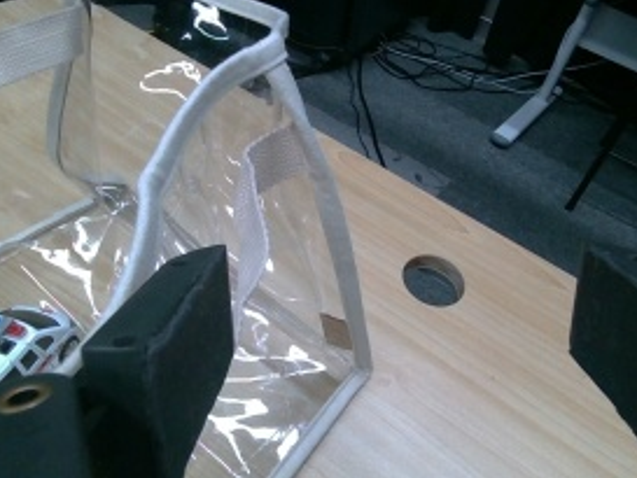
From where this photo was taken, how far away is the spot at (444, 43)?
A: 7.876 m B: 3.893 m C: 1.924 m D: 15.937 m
C
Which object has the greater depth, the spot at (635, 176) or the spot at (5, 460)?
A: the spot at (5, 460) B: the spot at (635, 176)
B
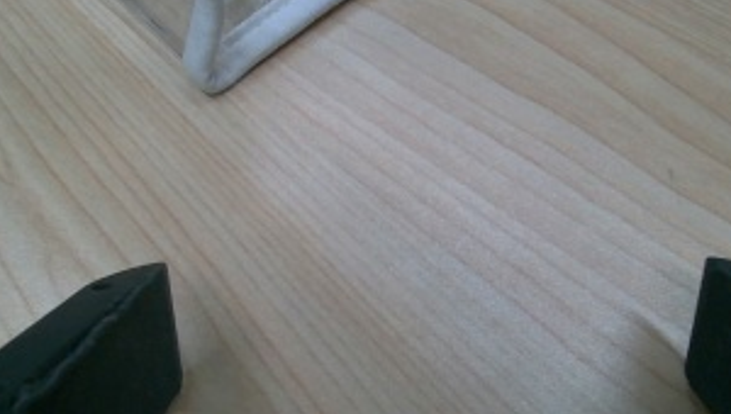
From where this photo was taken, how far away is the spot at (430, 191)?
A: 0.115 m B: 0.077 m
A
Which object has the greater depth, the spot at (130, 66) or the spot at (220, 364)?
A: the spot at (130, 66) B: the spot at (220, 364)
A
